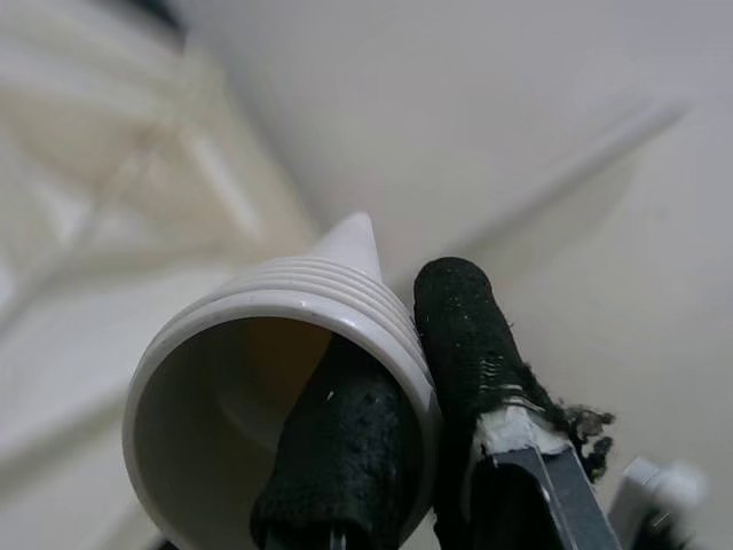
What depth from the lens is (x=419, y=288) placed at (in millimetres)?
87

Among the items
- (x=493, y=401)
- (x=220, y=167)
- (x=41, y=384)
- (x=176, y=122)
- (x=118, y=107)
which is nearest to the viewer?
(x=493, y=401)

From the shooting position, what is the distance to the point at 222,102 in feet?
1.532

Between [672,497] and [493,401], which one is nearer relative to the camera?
[493,401]

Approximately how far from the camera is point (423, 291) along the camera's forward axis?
0.085 metres

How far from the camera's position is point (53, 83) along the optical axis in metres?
0.261

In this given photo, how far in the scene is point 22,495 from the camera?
0.152 meters

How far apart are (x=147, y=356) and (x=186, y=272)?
0.822 ft

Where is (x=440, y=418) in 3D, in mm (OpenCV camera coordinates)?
(10, 20, 62)

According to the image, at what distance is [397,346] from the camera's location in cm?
6.2

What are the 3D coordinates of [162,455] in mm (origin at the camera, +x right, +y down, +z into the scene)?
(-32, 29, 71)

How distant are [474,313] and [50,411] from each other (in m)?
0.169

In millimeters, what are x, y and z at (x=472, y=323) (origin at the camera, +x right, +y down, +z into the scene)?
(16, 8, 70)

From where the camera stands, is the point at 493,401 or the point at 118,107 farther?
the point at 118,107

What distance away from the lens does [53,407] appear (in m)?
0.170

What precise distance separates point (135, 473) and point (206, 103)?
44.0 centimetres

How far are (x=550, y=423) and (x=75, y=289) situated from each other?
0.217 meters

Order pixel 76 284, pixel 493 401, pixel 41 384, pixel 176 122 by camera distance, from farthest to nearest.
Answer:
pixel 176 122
pixel 76 284
pixel 41 384
pixel 493 401

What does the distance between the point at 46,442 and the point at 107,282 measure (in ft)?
0.287

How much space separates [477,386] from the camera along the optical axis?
6.0 cm

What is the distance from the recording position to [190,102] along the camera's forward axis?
422 millimetres

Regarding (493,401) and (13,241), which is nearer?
(493,401)
